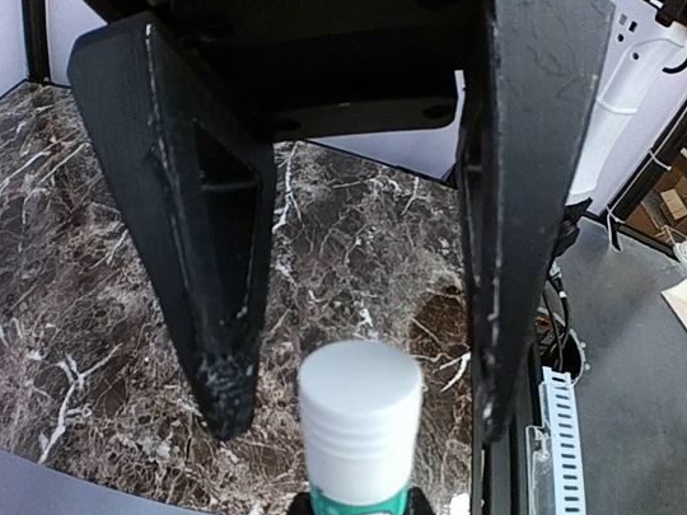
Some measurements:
Next: the point at 613,300 or the point at 353,29, which is closer to the camera? point at 353,29
From the camera, how far is the point at 29,318 (m)? Round it. Leave out the unit. 0.31
Give me the depth of the point at 551,497. Use m. Round it. Leave out the unit. 0.32
depth from camera for the point at 10,160
Use m. Round it. Leave out the unit. 0.42
